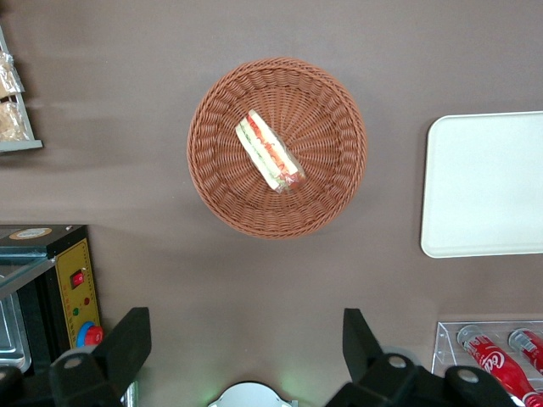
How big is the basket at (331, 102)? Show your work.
Actual size ≈ 29.1 cm
Edges: (277, 58), (277, 238)
Size in pixels = 238 - 58 = 180 px
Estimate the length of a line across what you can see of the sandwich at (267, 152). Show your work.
Actual size ≈ 5.3 cm
Edges: (253, 163), (282, 142)
Size in pixels = sqrt((282 - 253)^2 + (163 - 142)^2) = 36 px
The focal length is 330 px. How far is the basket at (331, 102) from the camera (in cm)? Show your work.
Distance = focal length * actual size / size in pixels = 330 * 29.1 / 180 = 53.4 cm
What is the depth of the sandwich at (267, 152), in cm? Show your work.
Distance = focal length * actual size / size in pixels = 330 * 5.3 / 36 = 48.6 cm
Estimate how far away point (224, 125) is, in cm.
56.7
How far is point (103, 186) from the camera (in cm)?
60.7
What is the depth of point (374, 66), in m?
0.554
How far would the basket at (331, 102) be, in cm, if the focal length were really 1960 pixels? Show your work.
Distance = focal length * actual size / size in pixels = 1960 * 29.1 / 180 = 316.9 cm
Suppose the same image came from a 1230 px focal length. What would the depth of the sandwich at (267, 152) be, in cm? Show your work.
Distance = focal length * actual size / size in pixels = 1230 * 5.3 / 36 = 181.1 cm
